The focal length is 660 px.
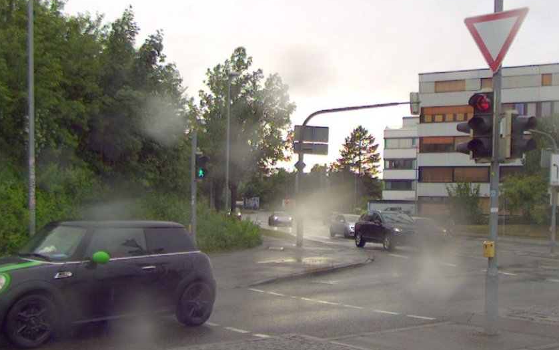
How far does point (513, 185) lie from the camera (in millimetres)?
59973

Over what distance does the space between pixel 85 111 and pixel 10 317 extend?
1457cm

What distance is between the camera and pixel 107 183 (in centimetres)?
2353

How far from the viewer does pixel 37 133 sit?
1855 centimetres

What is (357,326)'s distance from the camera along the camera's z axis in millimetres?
8764

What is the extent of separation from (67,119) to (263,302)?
43.6ft

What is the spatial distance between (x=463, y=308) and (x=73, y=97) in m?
13.7

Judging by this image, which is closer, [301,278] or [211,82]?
[301,278]

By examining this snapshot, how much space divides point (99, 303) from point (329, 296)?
5.17 m

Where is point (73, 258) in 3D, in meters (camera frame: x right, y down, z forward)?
(-2.55, 0.99, 7.96)

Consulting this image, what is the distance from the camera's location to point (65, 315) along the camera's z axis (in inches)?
290

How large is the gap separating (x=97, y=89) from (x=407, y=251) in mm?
12801

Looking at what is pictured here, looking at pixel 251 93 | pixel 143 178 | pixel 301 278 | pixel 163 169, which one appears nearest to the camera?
pixel 301 278

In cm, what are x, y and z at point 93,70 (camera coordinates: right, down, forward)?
(-657, -352, 2304)

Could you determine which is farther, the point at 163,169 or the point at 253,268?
the point at 163,169

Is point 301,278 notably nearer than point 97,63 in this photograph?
Yes

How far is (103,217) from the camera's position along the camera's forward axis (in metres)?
18.5

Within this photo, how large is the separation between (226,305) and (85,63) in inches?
588

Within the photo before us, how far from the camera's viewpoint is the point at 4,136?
63.2 feet

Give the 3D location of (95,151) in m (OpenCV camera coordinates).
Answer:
(-6.43, -0.76, 22.63)

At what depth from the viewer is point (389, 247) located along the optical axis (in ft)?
89.2

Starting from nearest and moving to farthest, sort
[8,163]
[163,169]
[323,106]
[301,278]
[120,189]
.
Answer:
[301,278], [8,163], [120,189], [163,169], [323,106]

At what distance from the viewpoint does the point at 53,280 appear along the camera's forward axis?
736 cm
